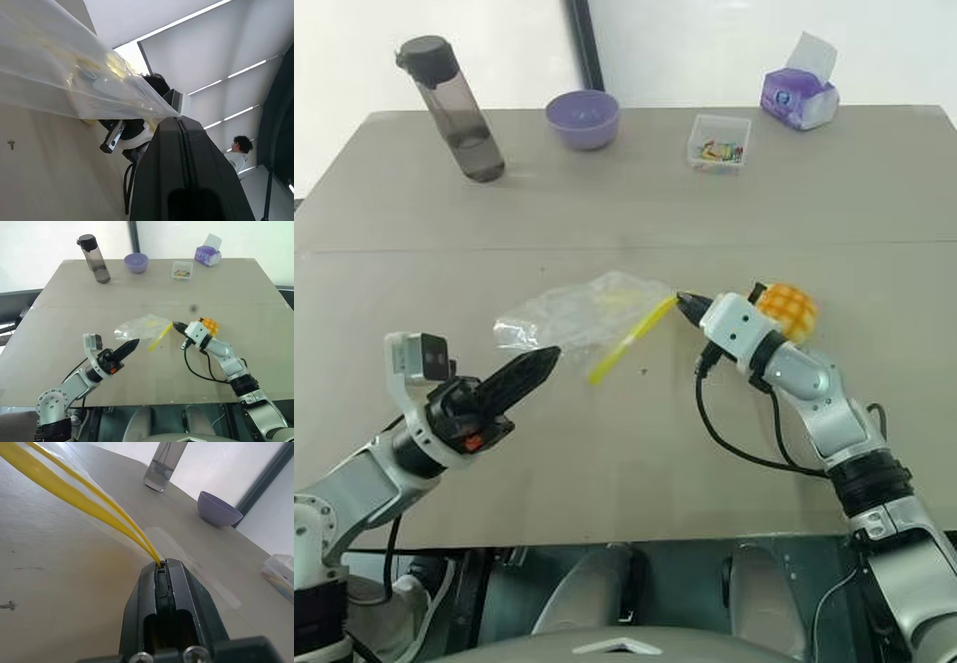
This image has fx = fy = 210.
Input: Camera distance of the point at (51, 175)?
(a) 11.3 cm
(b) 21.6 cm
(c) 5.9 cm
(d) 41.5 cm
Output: (b) 21.6 cm
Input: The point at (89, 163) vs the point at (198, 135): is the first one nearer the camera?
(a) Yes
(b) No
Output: (b) No
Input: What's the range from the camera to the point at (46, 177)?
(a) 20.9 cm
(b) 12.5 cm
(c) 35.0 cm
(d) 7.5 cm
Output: (a) 20.9 cm
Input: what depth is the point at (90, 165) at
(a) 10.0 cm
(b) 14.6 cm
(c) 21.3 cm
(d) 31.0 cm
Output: (d) 31.0 cm
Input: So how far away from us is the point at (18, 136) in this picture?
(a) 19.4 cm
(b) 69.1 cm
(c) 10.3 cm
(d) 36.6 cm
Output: (a) 19.4 cm
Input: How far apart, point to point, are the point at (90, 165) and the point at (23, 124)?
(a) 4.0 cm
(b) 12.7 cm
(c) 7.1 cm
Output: (b) 12.7 cm
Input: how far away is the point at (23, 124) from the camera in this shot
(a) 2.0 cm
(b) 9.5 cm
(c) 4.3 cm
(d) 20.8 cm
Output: (d) 20.8 cm
